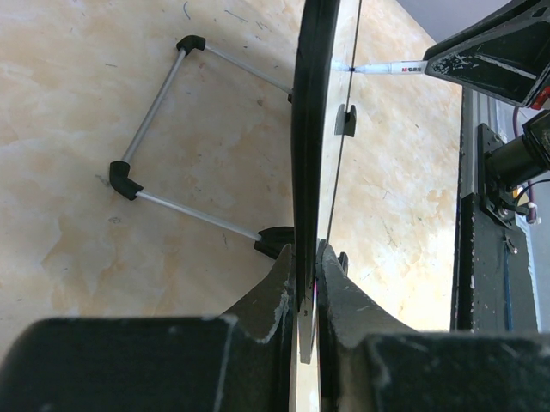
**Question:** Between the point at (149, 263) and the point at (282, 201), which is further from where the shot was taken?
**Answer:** point at (282, 201)

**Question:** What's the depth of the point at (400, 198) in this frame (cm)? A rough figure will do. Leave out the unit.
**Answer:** 38

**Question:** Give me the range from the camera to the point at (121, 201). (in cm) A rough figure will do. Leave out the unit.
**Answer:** 23

